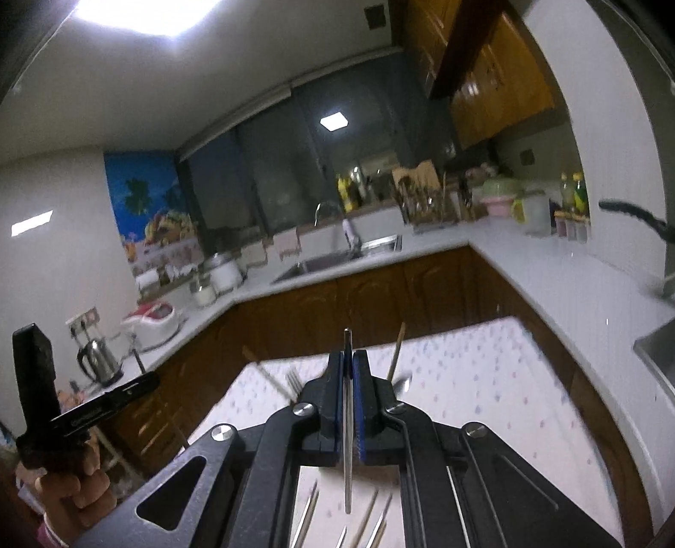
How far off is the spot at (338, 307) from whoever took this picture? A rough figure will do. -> about 143 cm
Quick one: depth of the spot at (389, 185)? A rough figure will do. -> about 176 cm
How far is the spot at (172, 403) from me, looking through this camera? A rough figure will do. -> about 95 cm
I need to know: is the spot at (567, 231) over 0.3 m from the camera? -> yep
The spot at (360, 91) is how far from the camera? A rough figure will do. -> about 168 cm
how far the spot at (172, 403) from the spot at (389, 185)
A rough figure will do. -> about 186 cm
